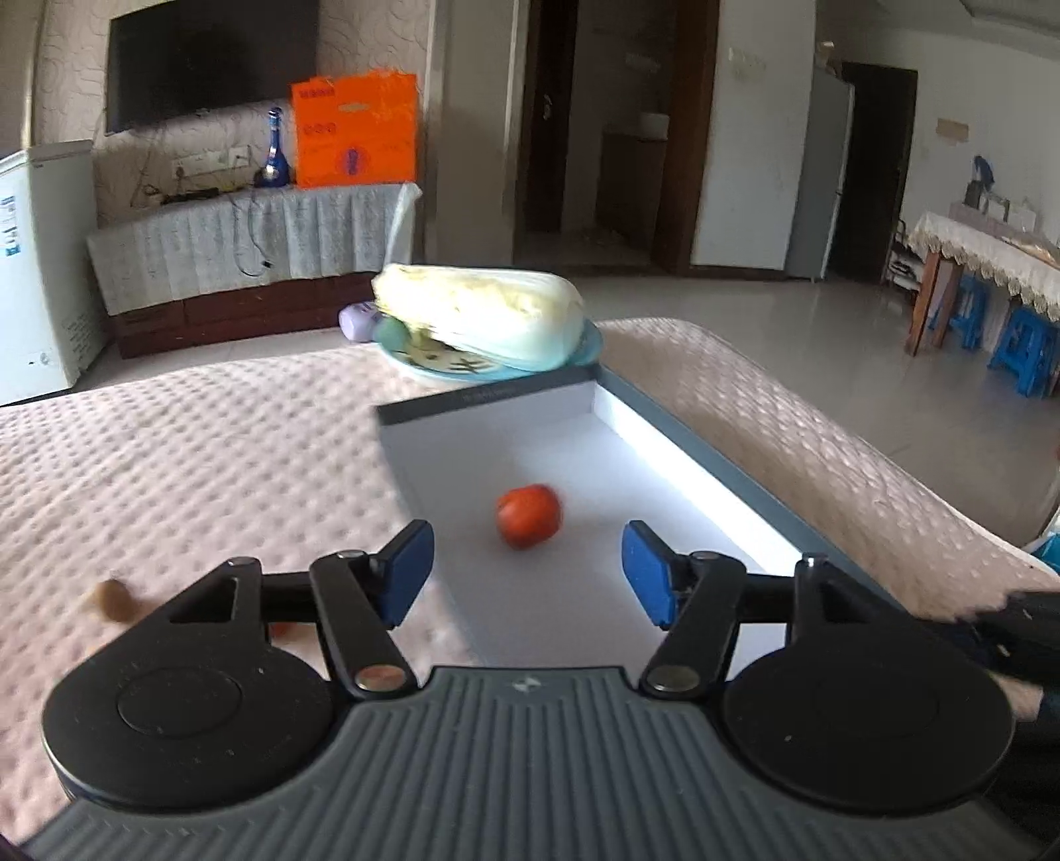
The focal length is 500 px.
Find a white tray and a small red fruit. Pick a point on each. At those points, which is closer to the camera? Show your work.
White tray: at (670, 457), depth: about 31.7 cm
Small red fruit: at (529, 515), depth: about 25.1 cm
Depths: 25.1 < 31.7
Answer: small red fruit
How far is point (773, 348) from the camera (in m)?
1.94
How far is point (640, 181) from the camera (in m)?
2.87
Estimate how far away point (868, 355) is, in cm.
198.5
